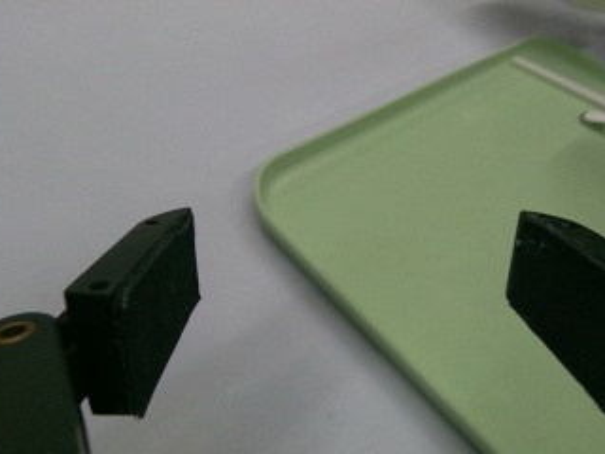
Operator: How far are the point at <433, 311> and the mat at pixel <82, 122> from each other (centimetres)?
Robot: 21.1 centimetres.
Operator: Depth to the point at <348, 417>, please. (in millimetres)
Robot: 158 millimetres.
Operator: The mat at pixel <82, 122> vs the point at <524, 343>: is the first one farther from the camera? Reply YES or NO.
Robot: YES.
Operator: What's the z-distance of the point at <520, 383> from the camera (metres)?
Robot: 0.176 metres.
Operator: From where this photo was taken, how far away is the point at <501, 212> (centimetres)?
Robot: 24.2 centimetres.
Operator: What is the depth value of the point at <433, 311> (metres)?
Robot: 0.190 metres.
